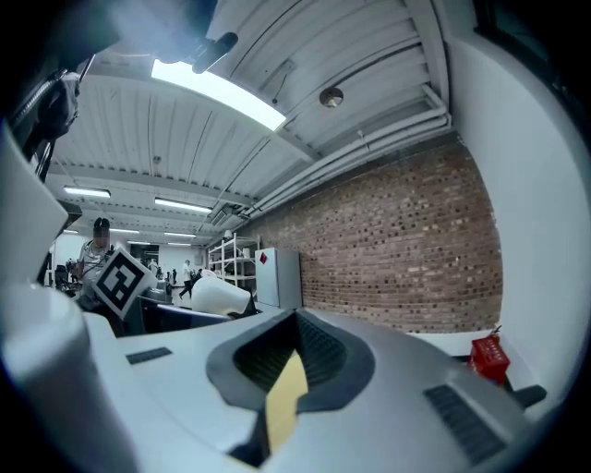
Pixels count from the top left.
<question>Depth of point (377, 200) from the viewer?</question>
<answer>About 152.2 centimeters.</answer>
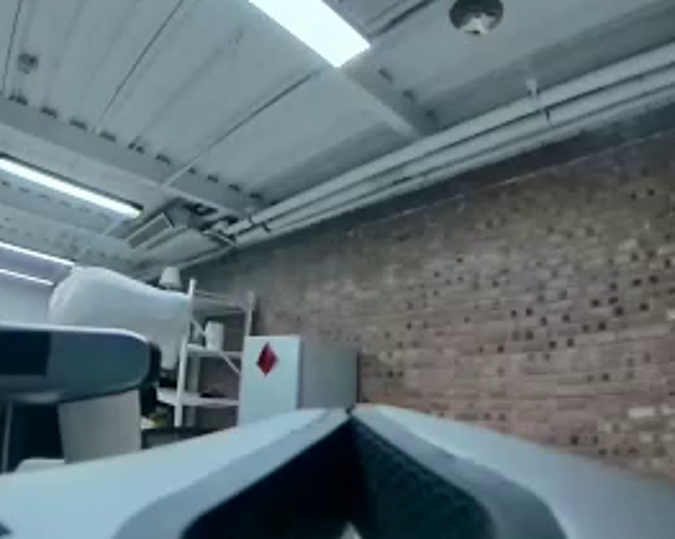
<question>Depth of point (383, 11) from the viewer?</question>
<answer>About 151.5 centimeters.</answer>
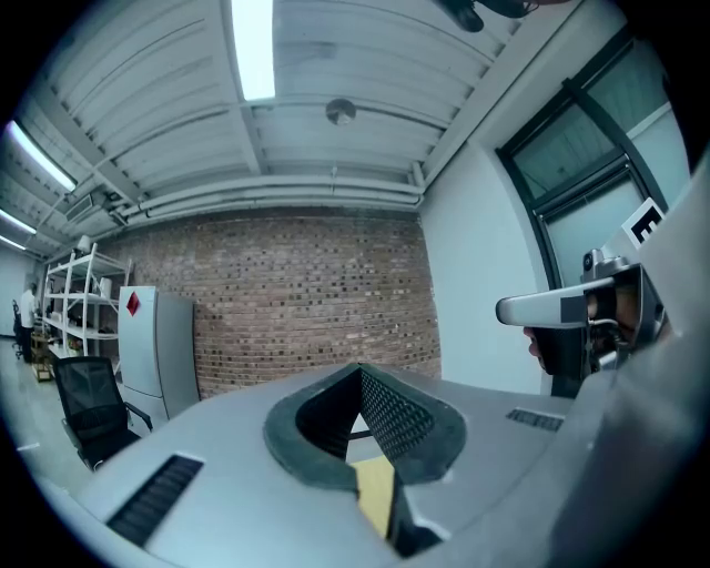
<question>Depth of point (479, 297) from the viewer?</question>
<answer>About 124.7 centimeters.</answer>
